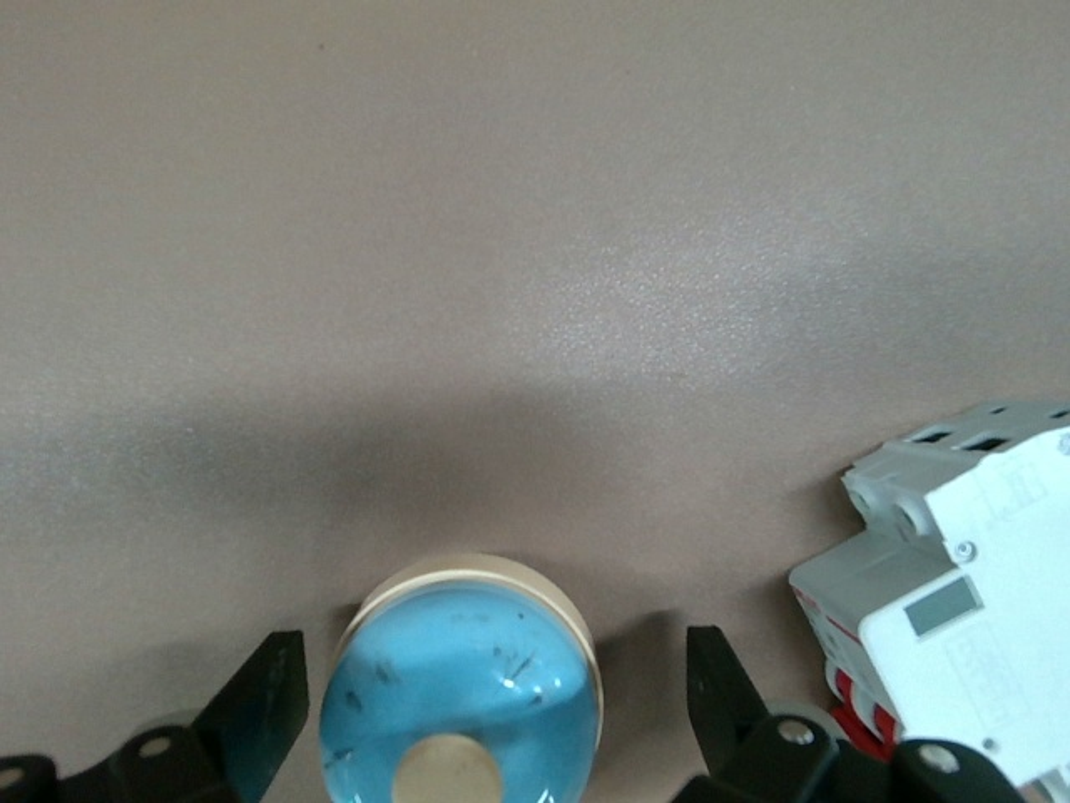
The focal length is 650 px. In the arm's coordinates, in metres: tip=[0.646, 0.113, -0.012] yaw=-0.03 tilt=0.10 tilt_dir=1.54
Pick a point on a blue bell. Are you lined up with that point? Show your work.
Blue bell: at (465, 686)
Spot straight below the gripper: (496, 639)
Offset right in the picture ≈ -0.003 m
Offset up in the picture ≈ 0.008 m (measured in the arm's xy plane; from this camera angle, the point appears below the landing spot)
Picture right, in the arm's axes = (cos(yaw), sin(yaw)) = (cos(-0.03), sin(-0.03)) = (1.000, -0.030)
Picture up, in the arm's axes = (-sin(yaw), cos(yaw)) = (0.030, 1.000)
Move = offset right × picture right + offset up × picture up = -0.003 × (1.000, -0.030) + 0.008 × (0.030, 1.000) = (-0.003, 0.008) m
Target = tip + move = (0.646, 0.113) + (-0.003, 0.008) = (0.643, 0.121) m
Distance to move = √((-0.003)² + 0.008²) = 0.009 m
Lined up (within 0.02 m)? 0.009 < 0.02, so yes
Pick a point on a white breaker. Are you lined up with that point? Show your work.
White breaker: at (963, 613)
Spot straight below the gripper: (496, 639)
Offset right in the picture ≈ 0.091 m
Offset up in the picture ≈ 0.020 m
Picture right, in the arm's axes = (cos(yaw), sin(yaw)) = (cos(-0.03), sin(-0.03)) = (1.000, -0.030)
Picture up, in the arm's axes = (-sin(yaw), cos(yaw)) = (0.030, 1.000)
Move = offset right × picture right + offset up × picture up = 0.091 × (1.000, -0.030) + 0.020 × (0.030, 1.000) = (0.092, 0.017) m
Target = tip + move = (0.646, 0.113) + (0.092, 0.017) = (0.738, 0.130) m
Distance to move = √(0.092² + 0.017²) = 0.094 m
Lined up (within 0.02 m)? 0.094 ≥ 0.02, so no
